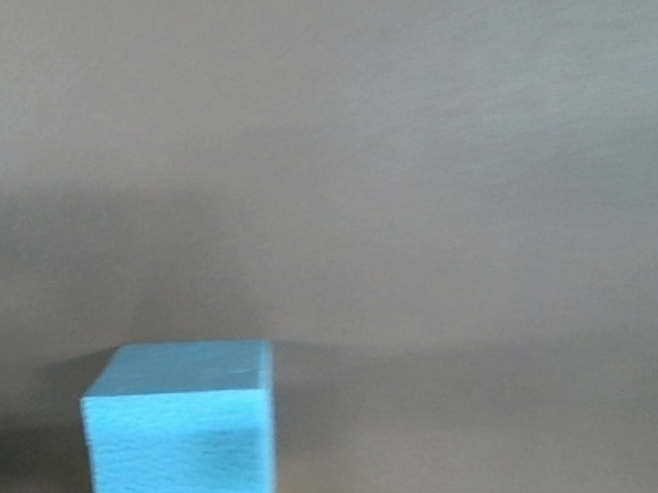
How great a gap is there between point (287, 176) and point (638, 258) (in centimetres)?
14.2

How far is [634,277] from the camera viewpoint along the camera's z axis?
276 mm

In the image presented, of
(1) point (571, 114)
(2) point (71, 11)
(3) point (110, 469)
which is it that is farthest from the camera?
(1) point (571, 114)

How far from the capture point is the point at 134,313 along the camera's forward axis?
0.854ft

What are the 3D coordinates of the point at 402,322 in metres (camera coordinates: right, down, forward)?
(0.029, 0.031, 0.270)

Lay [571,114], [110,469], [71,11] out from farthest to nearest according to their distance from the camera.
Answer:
[571,114]
[71,11]
[110,469]

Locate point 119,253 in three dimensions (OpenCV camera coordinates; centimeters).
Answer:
(-8.3, 0.3, 25.7)

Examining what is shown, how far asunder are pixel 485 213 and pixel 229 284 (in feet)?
0.340

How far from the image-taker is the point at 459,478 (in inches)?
11.06

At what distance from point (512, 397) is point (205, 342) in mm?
128

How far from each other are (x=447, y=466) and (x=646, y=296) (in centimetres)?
10.5

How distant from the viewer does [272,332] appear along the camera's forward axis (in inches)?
10.48

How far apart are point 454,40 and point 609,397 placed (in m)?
0.156

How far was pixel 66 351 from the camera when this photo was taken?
260mm

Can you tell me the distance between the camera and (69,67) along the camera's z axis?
9.69 inches

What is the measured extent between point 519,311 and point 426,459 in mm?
72

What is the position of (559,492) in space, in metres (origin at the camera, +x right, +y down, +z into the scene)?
(0.096, 0.104, 0.285)

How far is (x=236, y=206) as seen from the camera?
25.9cm

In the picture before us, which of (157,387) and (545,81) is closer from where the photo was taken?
(157,387)

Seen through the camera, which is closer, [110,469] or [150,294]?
[110,469]

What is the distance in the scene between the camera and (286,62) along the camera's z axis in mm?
254

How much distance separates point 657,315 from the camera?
0.278m
